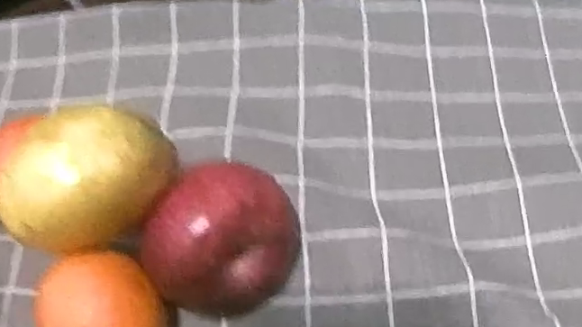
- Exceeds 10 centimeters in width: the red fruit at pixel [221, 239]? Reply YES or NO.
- NO.
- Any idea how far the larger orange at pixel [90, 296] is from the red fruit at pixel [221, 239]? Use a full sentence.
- The 3D distance between the larger orange at pixel [90, 296] and the red fruit at pixel [221, 239] comes to 6.0 centimeters.
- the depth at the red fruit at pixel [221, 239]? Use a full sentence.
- The red fruit at pixel [221, 239] sits 22.6 centimeters from the camera.
